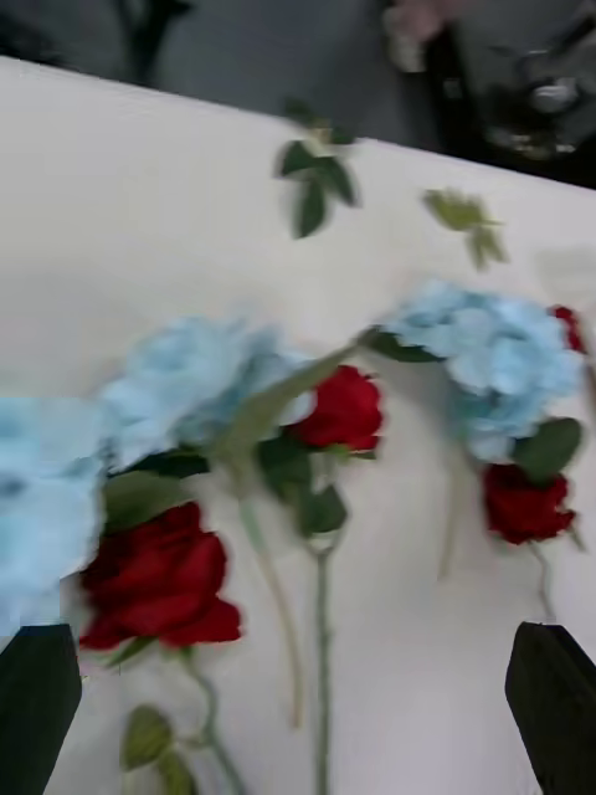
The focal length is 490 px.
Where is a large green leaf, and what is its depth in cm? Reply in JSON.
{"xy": [551, 449], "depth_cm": 46.9}
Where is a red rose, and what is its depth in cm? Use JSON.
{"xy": [170, 578], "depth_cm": 26.4}
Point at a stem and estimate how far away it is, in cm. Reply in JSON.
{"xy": [247, 514], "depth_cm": 35.6}
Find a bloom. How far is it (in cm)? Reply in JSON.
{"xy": [348, 406], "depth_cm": 35.4}
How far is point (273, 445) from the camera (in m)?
0.358
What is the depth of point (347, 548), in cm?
40.0
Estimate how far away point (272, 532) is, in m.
0.366
